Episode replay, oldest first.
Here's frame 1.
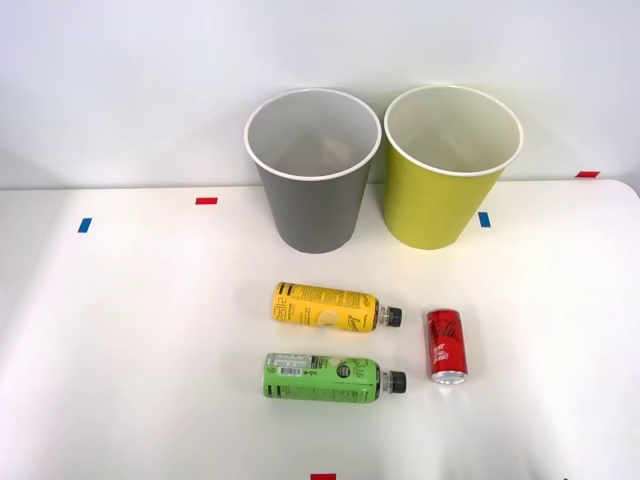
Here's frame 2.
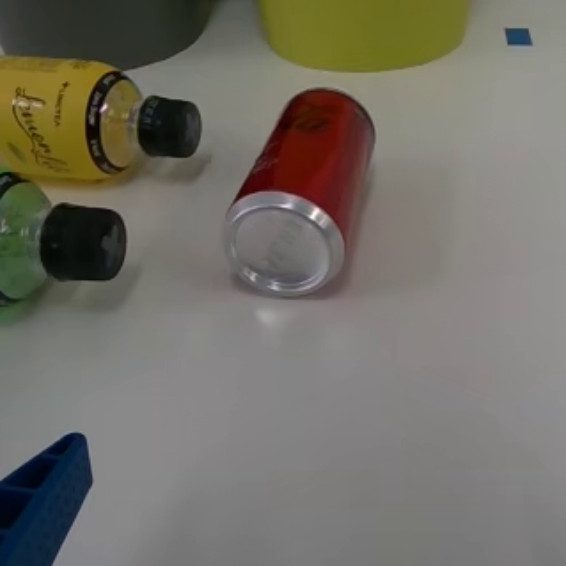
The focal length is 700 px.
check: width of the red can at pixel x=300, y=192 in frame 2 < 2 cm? No.
